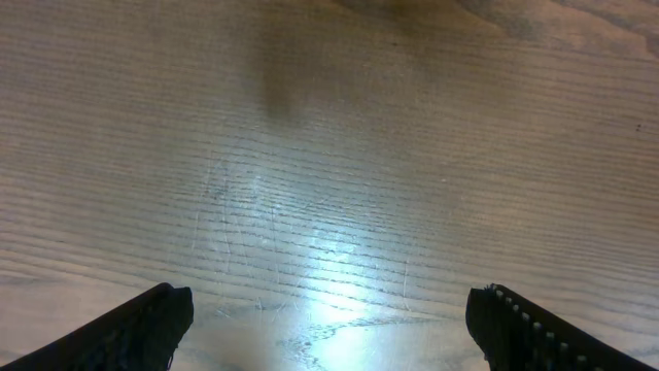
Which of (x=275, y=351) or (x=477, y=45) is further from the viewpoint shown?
(x=275, y=351)

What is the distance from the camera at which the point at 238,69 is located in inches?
7.03

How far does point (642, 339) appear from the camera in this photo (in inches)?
9.45

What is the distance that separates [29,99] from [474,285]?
11.27 inches

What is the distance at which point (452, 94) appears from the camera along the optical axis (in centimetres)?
18.6

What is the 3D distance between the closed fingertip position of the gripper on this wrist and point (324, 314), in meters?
0.141

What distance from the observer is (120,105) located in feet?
0.597

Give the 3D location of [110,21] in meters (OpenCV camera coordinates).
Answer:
(-0.114, -0.085, 0.170)

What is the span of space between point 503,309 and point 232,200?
6.14 inches

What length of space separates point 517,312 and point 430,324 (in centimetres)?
16.7

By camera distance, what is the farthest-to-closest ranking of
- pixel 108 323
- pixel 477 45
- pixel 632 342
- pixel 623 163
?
pixel 632 342 → pixel 623 163 → pixel 477 45 → pixel 108 323

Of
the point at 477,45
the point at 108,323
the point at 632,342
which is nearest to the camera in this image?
the point at 108,323

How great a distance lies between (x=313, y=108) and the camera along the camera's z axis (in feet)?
0.610

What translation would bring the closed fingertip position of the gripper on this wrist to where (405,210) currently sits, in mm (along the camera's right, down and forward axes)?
(45, -19, 110)

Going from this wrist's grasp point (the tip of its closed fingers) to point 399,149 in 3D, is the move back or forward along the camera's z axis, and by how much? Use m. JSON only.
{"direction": "forward", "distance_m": 0.099}

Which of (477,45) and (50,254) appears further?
(50,254)

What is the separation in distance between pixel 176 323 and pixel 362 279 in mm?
141

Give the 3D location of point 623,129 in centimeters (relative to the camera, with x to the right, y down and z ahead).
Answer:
(17.1, -3.3, 19.5)

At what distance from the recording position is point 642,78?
18.6cm

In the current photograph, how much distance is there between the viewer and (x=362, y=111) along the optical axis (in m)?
0.187

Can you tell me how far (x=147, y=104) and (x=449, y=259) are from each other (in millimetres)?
202

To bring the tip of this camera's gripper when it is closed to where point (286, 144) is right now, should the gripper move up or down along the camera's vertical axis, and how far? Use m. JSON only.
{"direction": "up", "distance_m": 0.057}

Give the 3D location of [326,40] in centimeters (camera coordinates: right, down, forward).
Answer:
(-0.3, -7.6, 17.6)

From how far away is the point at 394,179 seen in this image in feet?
0.654

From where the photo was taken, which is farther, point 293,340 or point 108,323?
point 293,340

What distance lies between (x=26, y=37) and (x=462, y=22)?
8.92 inches

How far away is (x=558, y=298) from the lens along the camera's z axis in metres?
0.228
